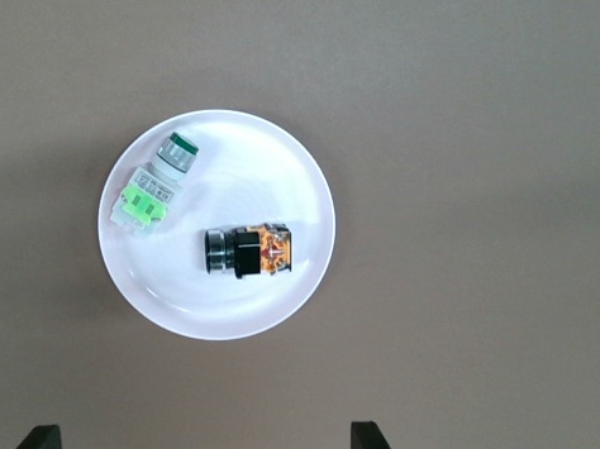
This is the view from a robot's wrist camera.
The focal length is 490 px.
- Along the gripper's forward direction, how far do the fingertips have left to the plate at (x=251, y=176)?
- 23.6 centimeters
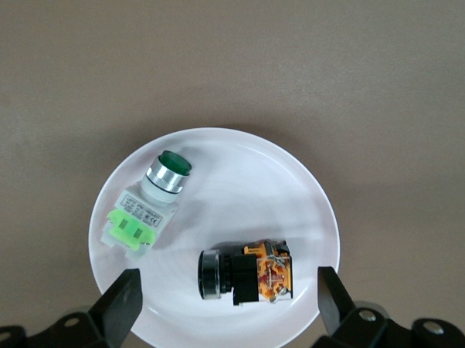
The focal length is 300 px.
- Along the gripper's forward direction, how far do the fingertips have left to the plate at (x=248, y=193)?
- 6.7 centimeters
